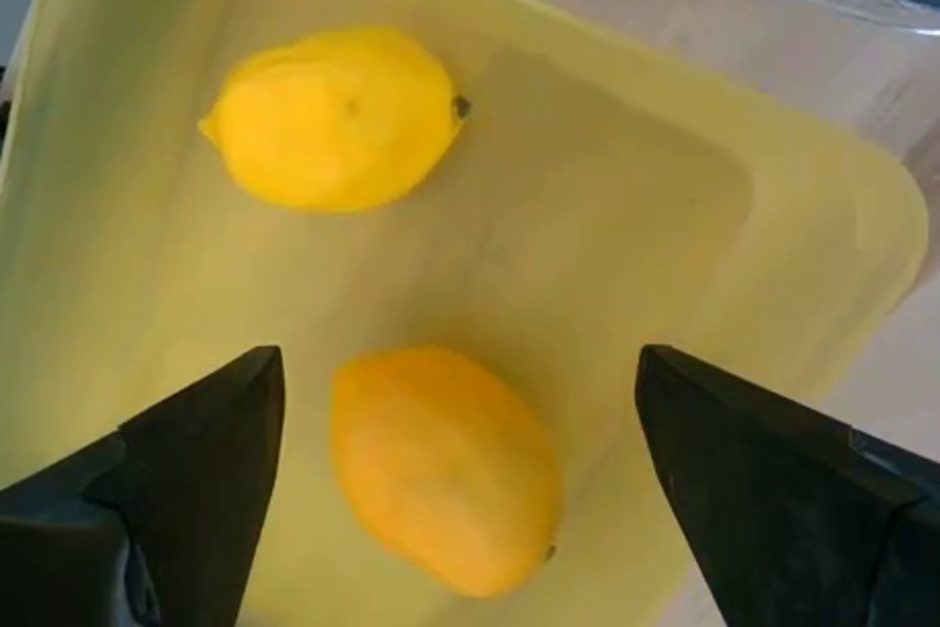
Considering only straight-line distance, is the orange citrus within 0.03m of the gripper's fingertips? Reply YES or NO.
NO.

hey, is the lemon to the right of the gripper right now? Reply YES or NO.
NO.

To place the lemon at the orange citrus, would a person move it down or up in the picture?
Down.

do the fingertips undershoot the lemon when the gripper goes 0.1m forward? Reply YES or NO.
NO.

